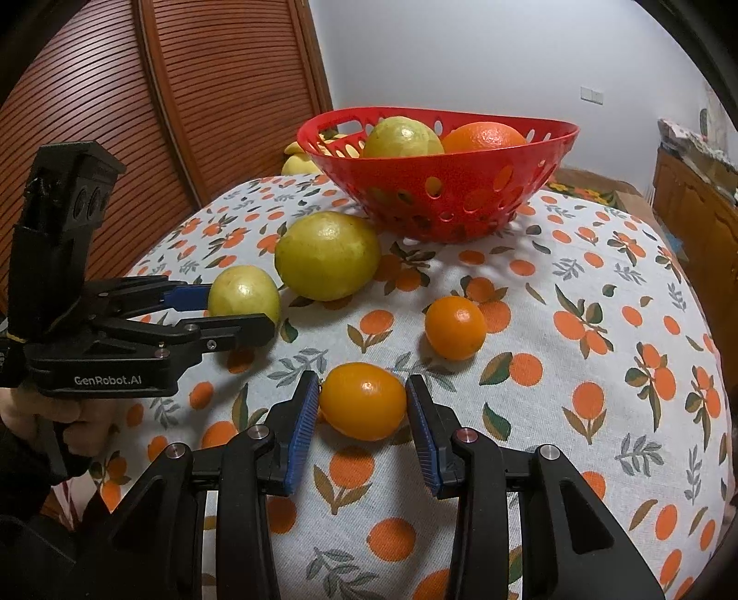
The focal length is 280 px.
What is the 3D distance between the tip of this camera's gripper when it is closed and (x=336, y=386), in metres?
0.020

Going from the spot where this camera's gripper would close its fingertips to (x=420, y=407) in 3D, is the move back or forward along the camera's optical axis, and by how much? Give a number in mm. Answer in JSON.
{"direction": "back", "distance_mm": 32}

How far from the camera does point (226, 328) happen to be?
0.135 meters

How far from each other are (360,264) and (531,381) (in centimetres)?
12.2

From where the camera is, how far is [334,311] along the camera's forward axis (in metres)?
0.192

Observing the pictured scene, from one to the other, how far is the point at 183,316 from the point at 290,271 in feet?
0.426

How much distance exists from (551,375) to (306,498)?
0.142 m

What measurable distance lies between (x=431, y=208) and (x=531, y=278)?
9.2cm

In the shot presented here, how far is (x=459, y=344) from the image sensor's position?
135mm

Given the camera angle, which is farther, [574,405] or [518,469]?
[574,405]

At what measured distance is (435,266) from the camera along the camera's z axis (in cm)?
20.7

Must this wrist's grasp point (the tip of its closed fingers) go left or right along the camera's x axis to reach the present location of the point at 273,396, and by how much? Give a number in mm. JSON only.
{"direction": "left", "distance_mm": 52}

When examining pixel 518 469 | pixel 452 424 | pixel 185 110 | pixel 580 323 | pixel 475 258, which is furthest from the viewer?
pixel 185 110

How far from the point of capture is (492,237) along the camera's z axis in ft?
0.744

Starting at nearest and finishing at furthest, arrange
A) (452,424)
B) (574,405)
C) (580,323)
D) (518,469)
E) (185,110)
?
(518,469), (452,424), (574,405), (580,323), (185,110)

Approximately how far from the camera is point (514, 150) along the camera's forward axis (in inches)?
4.68

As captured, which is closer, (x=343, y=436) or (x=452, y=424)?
(x=452, y=424)

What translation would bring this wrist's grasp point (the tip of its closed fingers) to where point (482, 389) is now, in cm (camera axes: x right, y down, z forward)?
(6.2, 0.7, 0.4)

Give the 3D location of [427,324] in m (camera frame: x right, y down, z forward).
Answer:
(0.035, 0.009, 0.147)

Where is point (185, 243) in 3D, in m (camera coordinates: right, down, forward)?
(-0.247, -0.087, 0.337)

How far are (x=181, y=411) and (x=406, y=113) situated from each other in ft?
1.254

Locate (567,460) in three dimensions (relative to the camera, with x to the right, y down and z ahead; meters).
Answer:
(0.061, 0.046, 0.058)

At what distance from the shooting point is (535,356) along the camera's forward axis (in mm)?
139

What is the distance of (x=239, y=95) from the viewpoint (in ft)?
2.358

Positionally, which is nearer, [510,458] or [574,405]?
[510,458]

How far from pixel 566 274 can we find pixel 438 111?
0.826 ft

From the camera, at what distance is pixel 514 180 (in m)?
0.142
